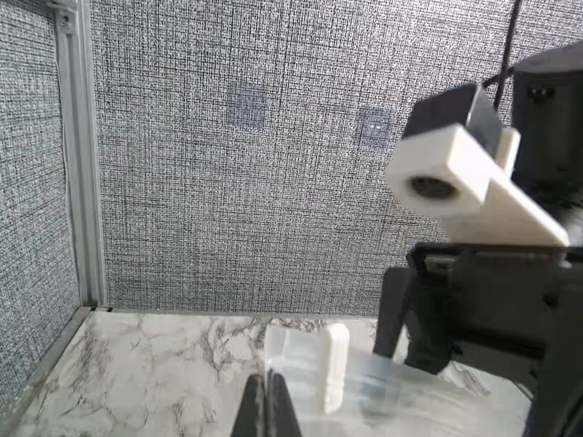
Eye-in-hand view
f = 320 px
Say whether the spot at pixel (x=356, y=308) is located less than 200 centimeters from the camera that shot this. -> yes
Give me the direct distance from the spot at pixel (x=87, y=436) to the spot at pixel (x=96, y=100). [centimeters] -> About 43.5 centimeters.
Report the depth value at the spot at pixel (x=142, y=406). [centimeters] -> The spot at pixel (x=142, y=406) sits about 37.9 centimeters away.
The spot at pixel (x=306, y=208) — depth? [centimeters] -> It's roughly 61.3 centimeters from the lens.
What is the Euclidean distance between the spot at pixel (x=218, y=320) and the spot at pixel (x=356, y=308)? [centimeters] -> Around 31.7 centimeters.
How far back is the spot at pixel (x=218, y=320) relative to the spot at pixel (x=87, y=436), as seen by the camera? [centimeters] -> That's about 21.2 centimeters.
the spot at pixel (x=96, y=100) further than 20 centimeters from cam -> yes
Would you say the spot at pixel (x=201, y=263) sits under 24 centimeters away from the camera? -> no
